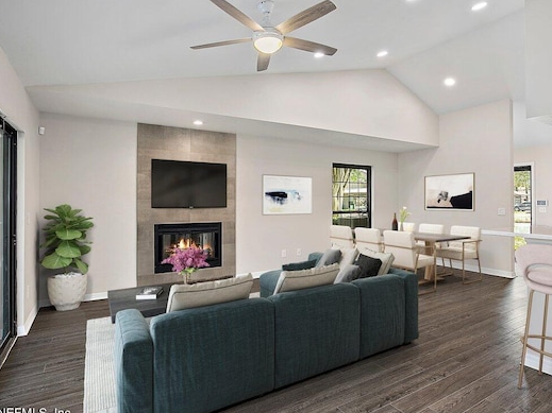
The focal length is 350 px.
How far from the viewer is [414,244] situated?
5308mm

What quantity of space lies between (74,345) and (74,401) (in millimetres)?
1103

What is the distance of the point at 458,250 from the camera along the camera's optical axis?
6.09 meters

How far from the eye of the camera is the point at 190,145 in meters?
5.70

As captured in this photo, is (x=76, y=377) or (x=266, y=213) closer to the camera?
(x=76, y=377)

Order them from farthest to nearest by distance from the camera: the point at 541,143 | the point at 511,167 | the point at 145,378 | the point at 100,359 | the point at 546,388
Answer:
the point at 541,143 > the point at 511,167 > the point at 100,359 > the point at 546,388 > the point at 145,378

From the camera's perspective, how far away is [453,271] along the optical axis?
660 centimetres

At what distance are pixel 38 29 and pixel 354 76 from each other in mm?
4696

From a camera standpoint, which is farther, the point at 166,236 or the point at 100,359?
the point at 166,236

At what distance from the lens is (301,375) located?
260 centimetres

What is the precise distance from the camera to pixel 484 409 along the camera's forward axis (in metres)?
2.23

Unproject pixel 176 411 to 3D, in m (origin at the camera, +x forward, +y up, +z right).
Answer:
(2.13, -1.25, -0.60)

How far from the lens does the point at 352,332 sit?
2.82 meters

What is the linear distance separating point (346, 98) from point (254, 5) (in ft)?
10.7

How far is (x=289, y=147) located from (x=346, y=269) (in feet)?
12.5

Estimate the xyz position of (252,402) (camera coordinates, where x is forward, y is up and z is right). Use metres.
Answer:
(2.40, -1.36, -0.16)

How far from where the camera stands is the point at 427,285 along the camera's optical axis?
5.58m

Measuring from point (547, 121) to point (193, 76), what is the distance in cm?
395

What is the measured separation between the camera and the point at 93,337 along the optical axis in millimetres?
3646

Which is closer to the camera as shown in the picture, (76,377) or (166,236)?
(76,377)

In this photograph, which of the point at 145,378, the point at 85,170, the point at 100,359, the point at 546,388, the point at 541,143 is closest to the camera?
the point at 145,378

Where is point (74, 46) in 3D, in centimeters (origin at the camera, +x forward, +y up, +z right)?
(296, 134, -166)

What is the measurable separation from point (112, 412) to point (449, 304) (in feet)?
13.3
